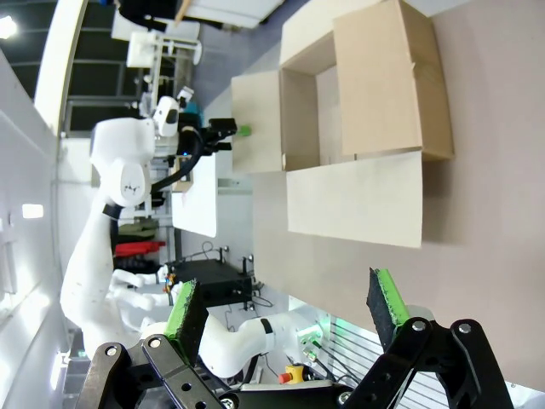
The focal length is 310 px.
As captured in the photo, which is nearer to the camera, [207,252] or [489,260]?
[489,260]

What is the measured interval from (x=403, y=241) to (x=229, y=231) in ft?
10.355

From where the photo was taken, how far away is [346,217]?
1.675ft

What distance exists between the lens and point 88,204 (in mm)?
5098

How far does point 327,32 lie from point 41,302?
4.607 meters

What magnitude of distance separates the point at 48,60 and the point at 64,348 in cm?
539.1

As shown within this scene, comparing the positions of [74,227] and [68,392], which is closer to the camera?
[68,392]

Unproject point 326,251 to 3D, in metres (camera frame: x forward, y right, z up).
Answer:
(0.717, 0.127, -0.094)

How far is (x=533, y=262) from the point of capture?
0.308m

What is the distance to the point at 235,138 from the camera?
769 millimetres

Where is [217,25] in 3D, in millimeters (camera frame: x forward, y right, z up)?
(3239, -668, 2249)

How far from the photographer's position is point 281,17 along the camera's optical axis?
2416 mm

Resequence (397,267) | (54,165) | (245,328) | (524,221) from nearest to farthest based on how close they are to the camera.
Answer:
(524,221)
(397,267)
(245,328)
(54,165)

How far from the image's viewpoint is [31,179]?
3237 millimetres

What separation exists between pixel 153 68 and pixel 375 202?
5.289 meters

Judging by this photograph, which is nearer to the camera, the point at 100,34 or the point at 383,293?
the point at 383,293

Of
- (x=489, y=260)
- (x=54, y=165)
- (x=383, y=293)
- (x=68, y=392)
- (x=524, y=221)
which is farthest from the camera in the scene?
(x=54, y=165)

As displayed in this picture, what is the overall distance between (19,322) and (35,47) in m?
5.325

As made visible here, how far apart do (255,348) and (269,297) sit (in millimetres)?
2006

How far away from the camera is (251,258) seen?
303.7cm

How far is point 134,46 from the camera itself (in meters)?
4.170

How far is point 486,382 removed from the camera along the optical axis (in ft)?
0.210

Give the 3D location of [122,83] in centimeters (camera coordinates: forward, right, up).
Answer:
(546.1, -309.4, 262.7)
